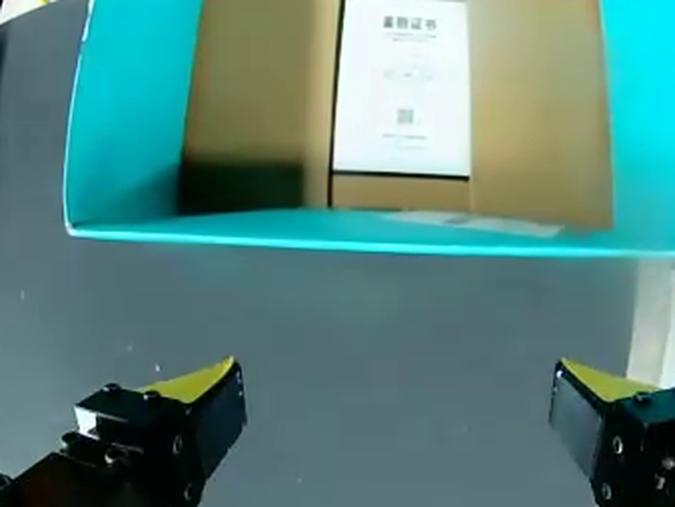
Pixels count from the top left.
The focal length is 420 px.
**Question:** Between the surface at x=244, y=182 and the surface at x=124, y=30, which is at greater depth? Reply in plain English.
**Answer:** The surface at x=244, y=182 is further.

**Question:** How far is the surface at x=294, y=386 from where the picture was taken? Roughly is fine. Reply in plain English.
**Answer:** The surface at x=294, y=386 sits about 37 cm away.

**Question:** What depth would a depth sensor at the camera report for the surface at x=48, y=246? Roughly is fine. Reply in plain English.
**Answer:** 40 cm, roughly.

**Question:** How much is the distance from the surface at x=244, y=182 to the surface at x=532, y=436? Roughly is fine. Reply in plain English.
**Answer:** Looks like 35 cm.

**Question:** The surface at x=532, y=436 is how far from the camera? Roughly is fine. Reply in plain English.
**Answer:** Somewhere near 35 cm.

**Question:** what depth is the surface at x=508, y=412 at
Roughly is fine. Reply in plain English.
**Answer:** Approximately 35 cm.

